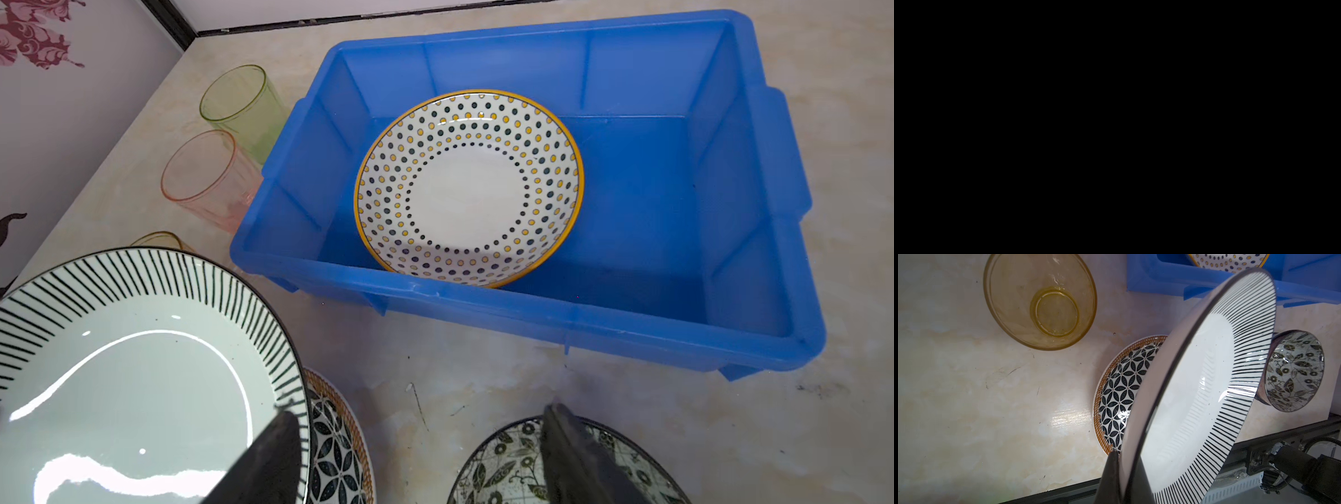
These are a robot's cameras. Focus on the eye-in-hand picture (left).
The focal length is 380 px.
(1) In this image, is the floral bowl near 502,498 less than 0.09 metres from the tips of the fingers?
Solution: nope
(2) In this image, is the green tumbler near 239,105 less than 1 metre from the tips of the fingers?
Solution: yep
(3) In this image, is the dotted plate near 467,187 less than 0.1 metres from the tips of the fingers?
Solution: nope
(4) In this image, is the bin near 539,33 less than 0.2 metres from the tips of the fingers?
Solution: nope
